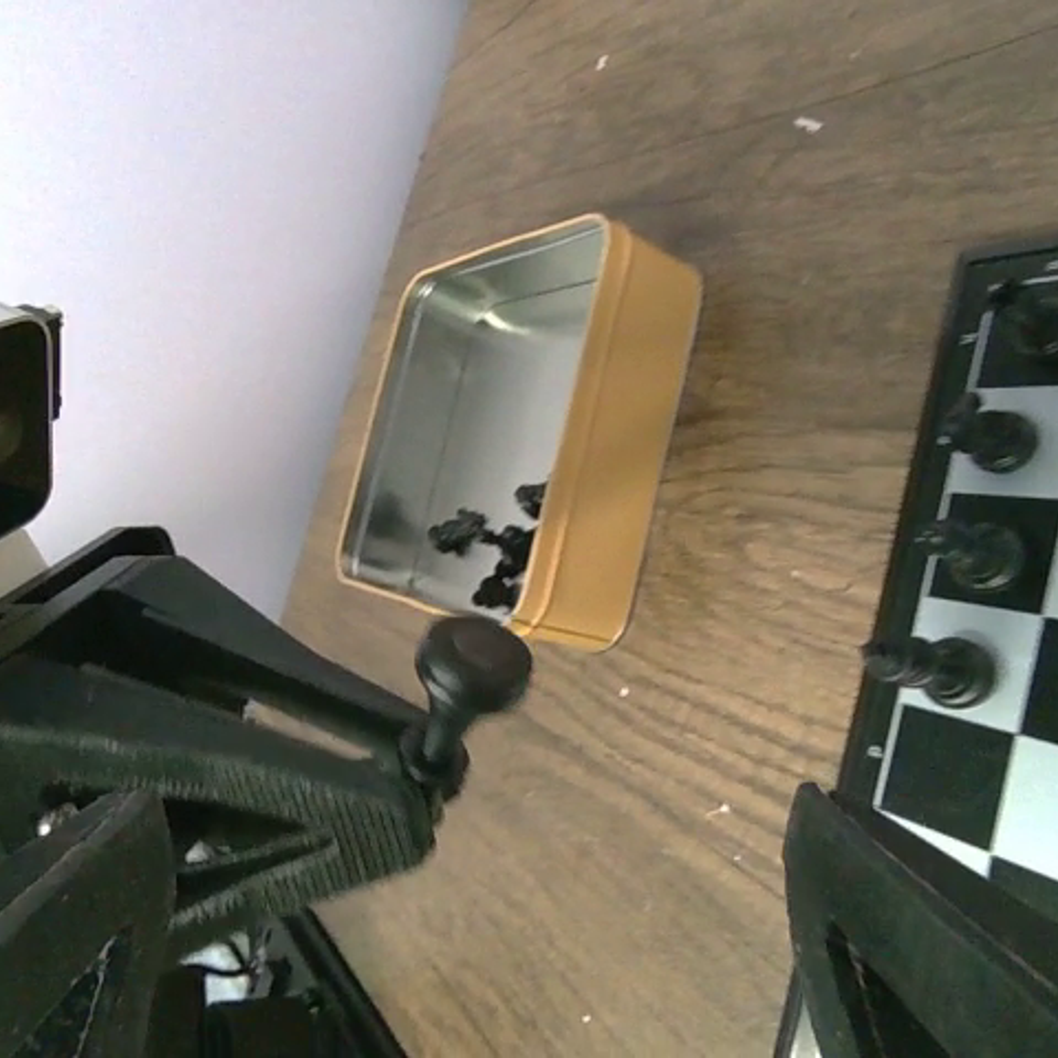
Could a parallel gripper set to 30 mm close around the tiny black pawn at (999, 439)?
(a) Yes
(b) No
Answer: (a)
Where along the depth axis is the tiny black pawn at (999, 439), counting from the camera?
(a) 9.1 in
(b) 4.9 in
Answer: (a)
